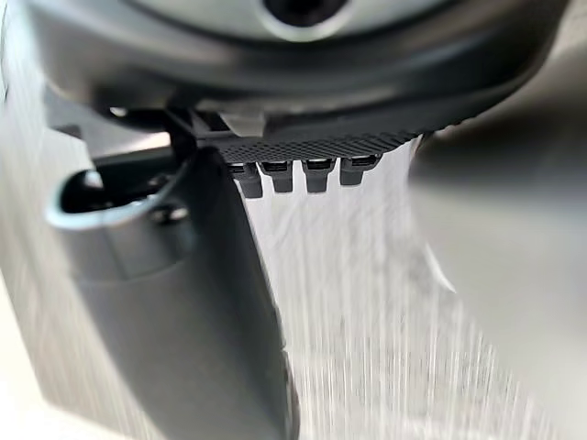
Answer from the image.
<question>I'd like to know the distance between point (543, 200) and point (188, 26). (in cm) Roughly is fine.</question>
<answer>18 centimetres</answer>
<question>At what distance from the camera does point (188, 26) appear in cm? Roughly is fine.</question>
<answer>4 centimetres</answer>
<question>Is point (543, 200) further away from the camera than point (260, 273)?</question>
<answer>yes</answer>
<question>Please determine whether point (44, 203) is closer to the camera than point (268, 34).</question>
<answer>no</answer>
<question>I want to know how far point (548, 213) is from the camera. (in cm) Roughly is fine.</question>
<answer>15 centimetres</answer>
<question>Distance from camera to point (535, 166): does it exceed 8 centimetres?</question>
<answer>yes</answer>
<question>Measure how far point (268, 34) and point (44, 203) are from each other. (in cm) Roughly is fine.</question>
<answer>142 centimetres</answer>
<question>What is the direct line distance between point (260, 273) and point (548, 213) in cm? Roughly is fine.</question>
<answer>16 centimetres</answer>
